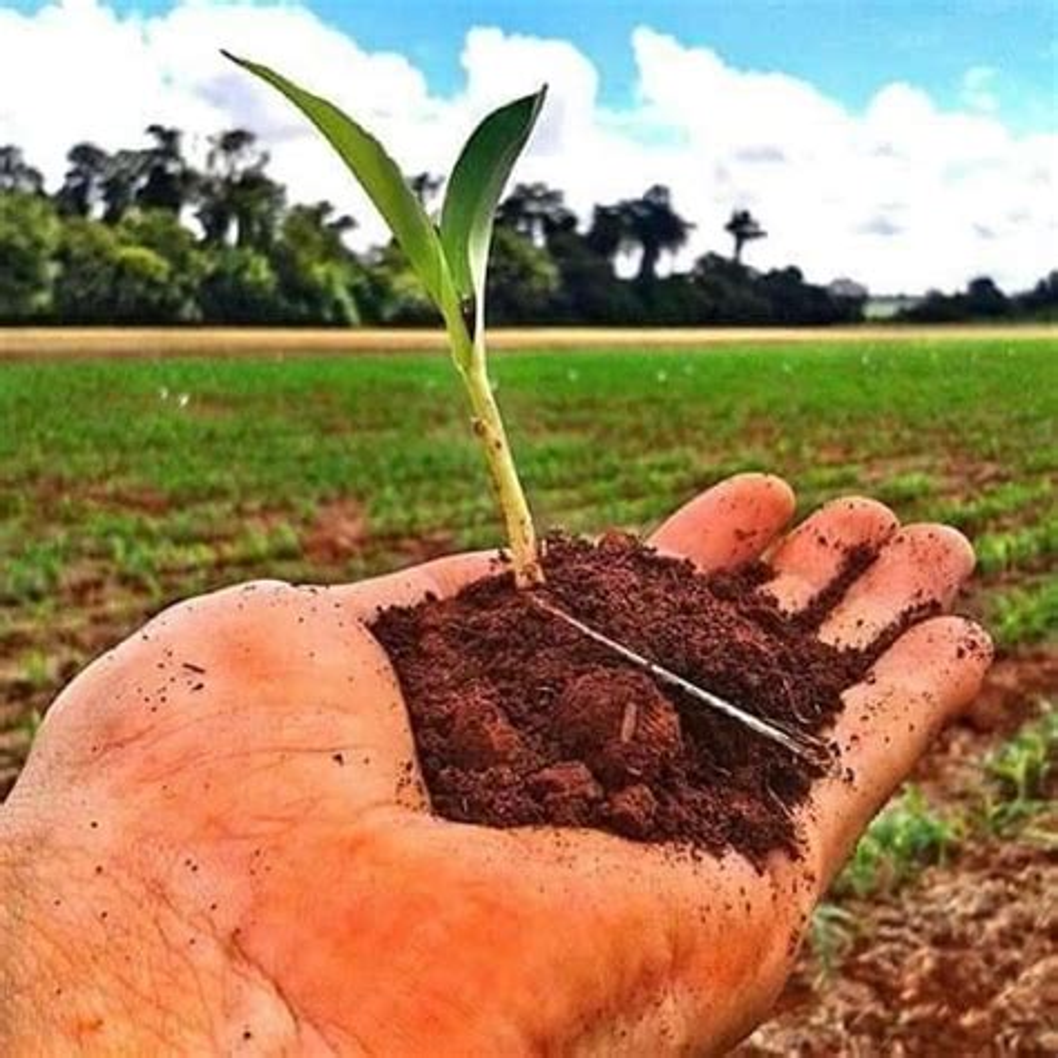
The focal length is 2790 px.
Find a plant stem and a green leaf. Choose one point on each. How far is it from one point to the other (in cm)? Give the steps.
Plant stem: pixel (503, 474), depth: about 55.5 cm
Green leaf: pixel (373, 181), depth: about 54.1 cm
Gap in the image plane: about 6.2 cm
Depth gap = 55.5 - 54.1 = 1.4 cm
Straight-line distance = sqrt(gap in the image plane^2 + depth gap^2) = sqrt(6.2^2 + 1.4^2) = 6.4 cm
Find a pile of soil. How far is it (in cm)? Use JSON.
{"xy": [610, 713], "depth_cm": 51.7}
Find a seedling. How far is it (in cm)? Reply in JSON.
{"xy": [465, 313], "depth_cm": 55.3}
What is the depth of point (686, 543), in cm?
64.7
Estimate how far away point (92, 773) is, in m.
0.525
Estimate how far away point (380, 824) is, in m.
0.498
